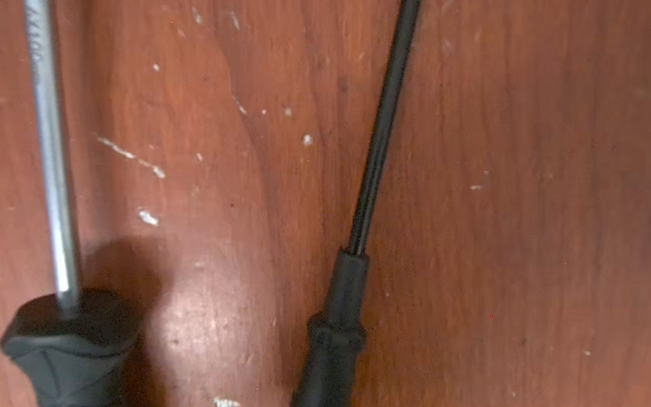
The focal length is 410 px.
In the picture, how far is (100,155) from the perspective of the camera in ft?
0.34

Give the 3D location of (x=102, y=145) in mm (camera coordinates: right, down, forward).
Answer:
(-54, -12, 104)

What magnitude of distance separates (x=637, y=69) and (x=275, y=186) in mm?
90

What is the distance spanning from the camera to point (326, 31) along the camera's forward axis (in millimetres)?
99

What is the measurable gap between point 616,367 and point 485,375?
3.8 cm

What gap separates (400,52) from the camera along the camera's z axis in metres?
0.10

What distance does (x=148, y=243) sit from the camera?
0.11m

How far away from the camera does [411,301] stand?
10.8 cm

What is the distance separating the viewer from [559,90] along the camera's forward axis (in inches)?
3.94

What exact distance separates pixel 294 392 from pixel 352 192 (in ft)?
0.17

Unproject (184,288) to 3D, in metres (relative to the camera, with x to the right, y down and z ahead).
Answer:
(-0.038, 0.022, 0.109)

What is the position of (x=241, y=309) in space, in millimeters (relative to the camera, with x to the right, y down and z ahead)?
(-23, 27, 109)

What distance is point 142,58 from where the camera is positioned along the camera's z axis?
0.10 m

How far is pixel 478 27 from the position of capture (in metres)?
0.10

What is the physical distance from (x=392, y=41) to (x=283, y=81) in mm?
27

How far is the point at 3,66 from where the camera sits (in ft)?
0.33

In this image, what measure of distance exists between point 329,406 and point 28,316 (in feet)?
0.24

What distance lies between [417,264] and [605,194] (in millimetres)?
50
